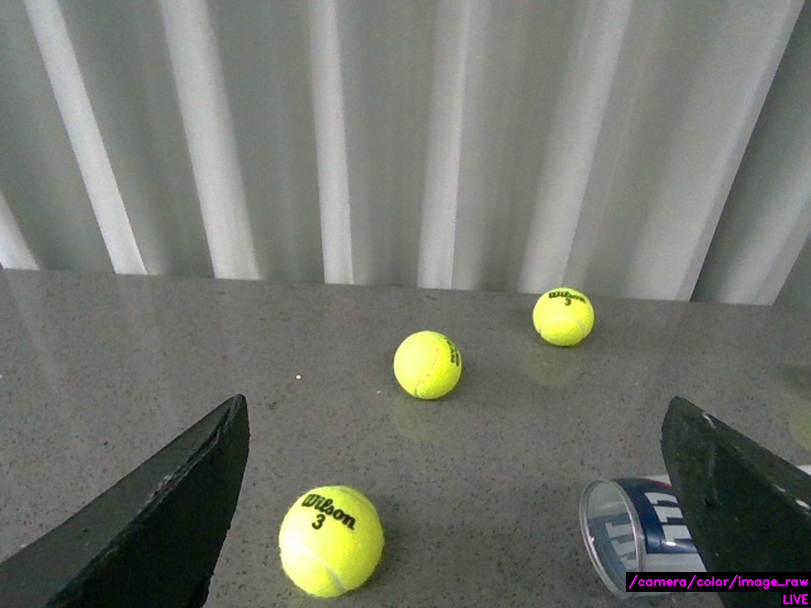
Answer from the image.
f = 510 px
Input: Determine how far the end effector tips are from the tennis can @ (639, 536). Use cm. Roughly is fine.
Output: 26 centimeters
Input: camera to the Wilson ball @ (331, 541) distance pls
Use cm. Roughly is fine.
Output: 31 centimeters
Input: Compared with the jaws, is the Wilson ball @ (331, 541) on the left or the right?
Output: left
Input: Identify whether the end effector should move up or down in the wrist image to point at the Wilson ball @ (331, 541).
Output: down
